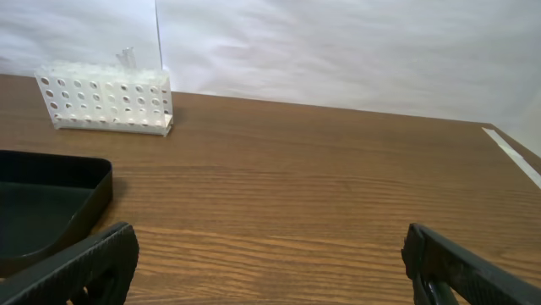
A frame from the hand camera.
Please estimate how far the rack at (106, 100) lies ahead of the gripper tips along its pointing axis. Don't use digits. -> thirty-four centimetres
Approach-axis distance from fingertips to the tube at (127, 58), please. Don't use digits. -> thirty-six centimetres
In the end effector's frame, what is the left/right and up/down move toward the tube at (127, 58)? Don't use digits. -> left: twenty-two centimetres; up: one centimetre
